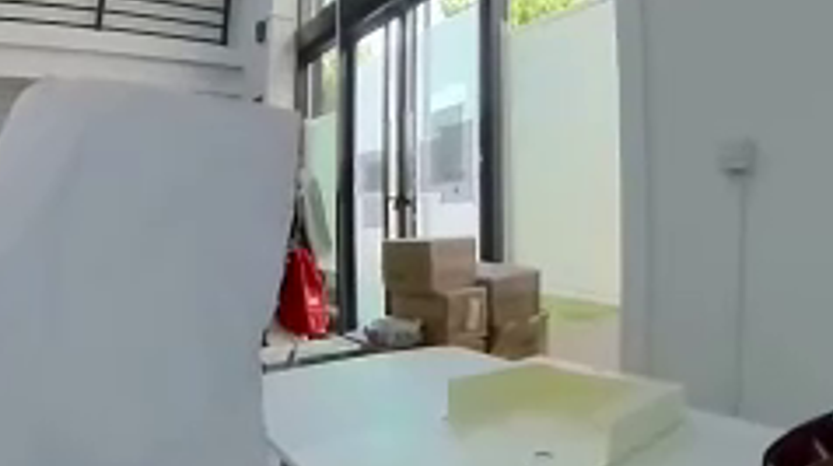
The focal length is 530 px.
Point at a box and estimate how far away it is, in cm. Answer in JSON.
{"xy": [425, 268], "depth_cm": 166.4}
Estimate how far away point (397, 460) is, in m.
0.676
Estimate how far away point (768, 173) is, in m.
1.239
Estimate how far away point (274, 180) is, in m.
0.306
